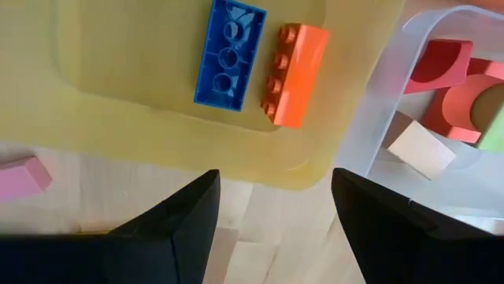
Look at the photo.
<question>Would a move to the left bring the gripper in line with the pink block at column 22, row 175? Return a boolean.</question>
<answer>true</answer>
<question>From the fingertips, how far forward (along the gripper axis) is the pink block at column 22, row 175 in centimeters?</question>
<answer>Roughly 6.4 centimeters.</answer>
